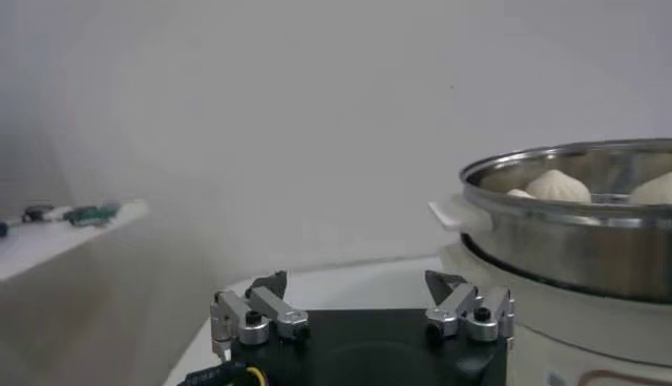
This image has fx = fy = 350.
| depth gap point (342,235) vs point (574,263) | 16.9 in |
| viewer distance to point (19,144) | 25.6 in |
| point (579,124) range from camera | 25.0 in |
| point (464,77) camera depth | 24.2 in |
